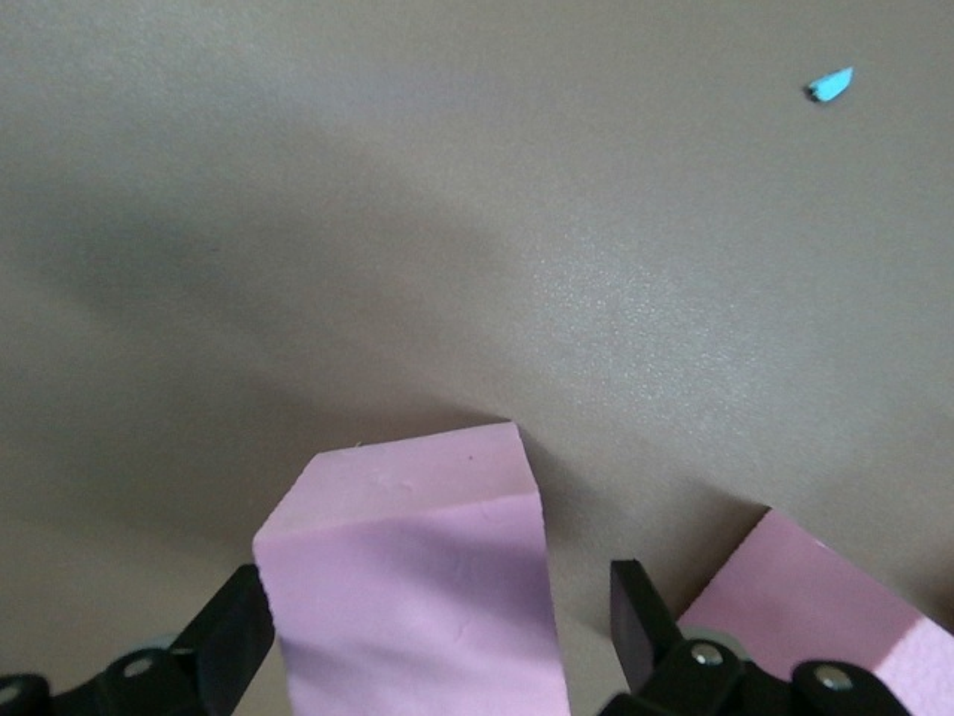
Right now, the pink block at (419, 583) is 5 cm from the gripper tips.
